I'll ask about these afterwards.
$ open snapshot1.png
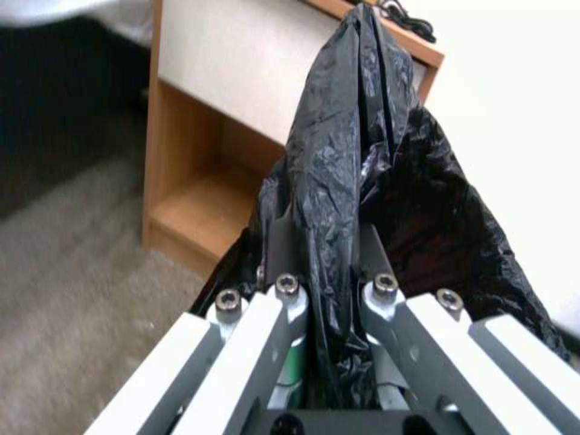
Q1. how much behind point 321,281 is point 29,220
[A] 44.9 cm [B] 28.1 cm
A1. A

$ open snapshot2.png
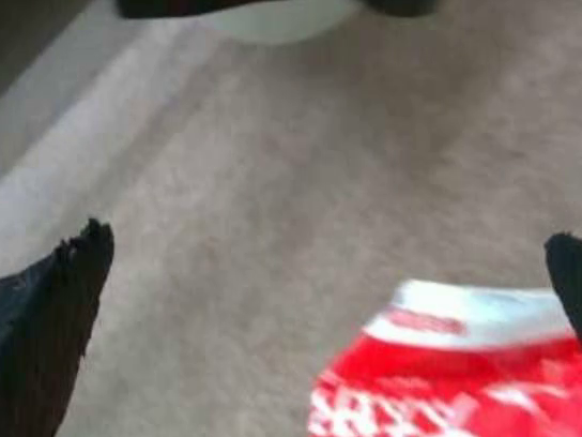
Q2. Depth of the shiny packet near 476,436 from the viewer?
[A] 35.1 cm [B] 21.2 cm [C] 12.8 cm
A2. B

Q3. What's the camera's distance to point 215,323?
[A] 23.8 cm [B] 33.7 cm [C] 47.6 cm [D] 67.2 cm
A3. B

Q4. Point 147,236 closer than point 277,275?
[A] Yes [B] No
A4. B

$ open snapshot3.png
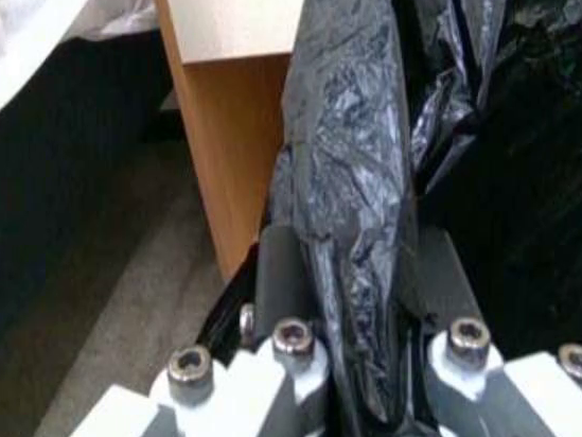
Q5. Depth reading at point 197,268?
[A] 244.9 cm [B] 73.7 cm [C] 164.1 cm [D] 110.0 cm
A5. B

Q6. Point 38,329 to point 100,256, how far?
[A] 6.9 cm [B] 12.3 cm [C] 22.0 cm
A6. B

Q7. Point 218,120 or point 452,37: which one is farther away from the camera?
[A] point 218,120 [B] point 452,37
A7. A

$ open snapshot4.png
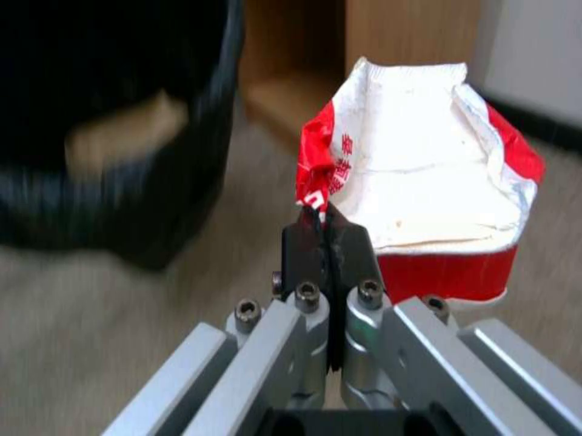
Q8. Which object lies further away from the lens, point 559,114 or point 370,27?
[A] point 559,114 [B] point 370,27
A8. A

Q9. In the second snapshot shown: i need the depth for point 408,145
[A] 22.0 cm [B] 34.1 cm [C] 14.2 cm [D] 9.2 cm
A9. B

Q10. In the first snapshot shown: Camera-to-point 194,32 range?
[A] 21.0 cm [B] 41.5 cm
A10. B

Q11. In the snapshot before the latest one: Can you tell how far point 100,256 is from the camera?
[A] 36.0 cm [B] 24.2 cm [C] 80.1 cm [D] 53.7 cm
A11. C

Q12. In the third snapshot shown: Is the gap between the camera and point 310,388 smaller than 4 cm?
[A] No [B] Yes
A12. A

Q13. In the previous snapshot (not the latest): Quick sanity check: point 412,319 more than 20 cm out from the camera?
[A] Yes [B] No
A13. B

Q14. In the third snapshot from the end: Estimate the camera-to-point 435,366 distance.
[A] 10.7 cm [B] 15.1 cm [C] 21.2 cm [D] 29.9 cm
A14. C

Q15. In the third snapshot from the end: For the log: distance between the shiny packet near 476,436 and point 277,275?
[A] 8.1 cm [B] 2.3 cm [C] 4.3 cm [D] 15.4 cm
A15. D

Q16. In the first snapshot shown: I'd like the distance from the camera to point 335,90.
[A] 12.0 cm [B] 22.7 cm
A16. A

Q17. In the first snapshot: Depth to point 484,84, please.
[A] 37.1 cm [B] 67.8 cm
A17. B

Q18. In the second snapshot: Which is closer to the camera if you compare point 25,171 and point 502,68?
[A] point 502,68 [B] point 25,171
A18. A

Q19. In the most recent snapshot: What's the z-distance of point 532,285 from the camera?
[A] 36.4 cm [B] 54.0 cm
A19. A

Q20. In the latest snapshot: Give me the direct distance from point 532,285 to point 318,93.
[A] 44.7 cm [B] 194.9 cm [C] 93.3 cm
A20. A

